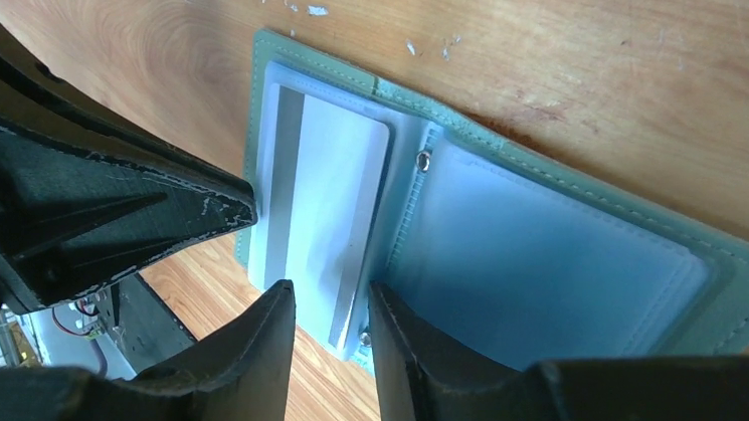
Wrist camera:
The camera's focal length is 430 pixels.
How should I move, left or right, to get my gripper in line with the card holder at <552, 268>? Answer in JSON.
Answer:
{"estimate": "right"}
